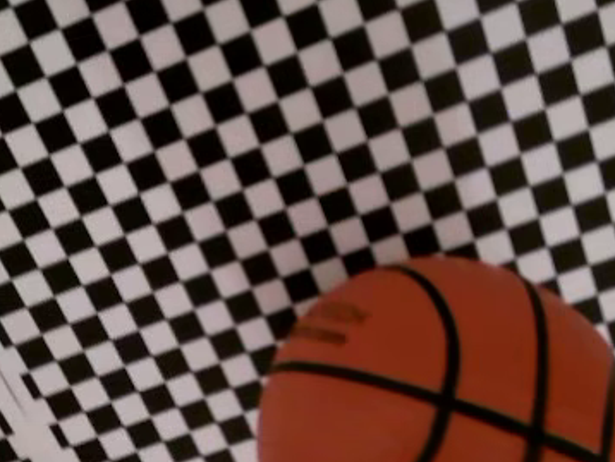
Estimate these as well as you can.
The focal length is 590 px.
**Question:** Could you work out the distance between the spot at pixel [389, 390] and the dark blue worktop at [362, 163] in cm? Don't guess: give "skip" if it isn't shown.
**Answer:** skip

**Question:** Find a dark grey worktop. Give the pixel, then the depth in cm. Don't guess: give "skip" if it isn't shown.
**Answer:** skip

